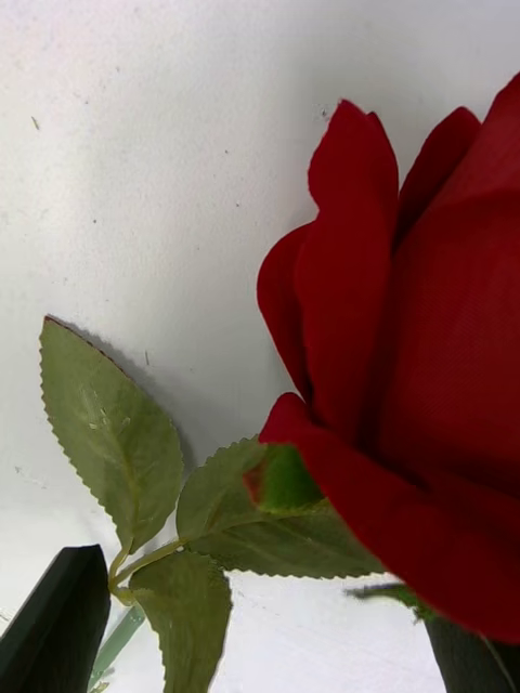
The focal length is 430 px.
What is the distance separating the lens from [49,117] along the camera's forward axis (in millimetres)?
81

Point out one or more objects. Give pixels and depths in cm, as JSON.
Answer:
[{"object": "leaves", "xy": [114, 434], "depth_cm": 10.4}]

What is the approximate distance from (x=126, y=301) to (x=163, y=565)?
0.08 metres

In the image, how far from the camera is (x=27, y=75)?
0.257ft

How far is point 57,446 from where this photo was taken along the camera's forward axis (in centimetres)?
10.8

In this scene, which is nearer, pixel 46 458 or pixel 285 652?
pixel 46 458

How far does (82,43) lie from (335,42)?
4.7 centimetres

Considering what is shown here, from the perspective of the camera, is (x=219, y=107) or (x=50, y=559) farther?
(x=50, y=559)

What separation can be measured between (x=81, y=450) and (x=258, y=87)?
0.303 ft

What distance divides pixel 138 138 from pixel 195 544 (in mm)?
101

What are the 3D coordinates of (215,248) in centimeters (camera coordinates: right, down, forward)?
(-0.9, -2.2, 9.2)

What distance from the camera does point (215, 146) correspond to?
0.279 feet

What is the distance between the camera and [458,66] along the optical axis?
0.08 metres

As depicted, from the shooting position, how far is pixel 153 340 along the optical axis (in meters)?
0.10

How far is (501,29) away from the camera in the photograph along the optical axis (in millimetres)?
81

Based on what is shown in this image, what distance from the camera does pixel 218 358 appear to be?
0.10 m

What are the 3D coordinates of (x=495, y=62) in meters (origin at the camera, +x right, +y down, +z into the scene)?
(0.048, -0.056, 0.083)

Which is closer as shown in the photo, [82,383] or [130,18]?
[130,18]
